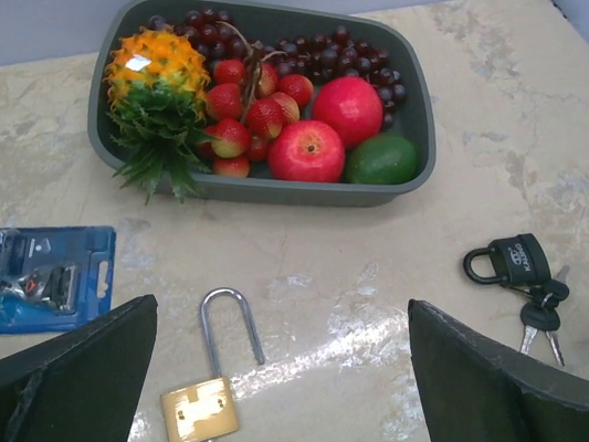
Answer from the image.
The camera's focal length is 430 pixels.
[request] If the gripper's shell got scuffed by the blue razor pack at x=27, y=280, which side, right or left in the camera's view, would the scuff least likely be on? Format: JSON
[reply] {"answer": "right"}
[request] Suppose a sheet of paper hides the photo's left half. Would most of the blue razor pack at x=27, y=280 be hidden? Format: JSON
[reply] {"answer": "yes"}
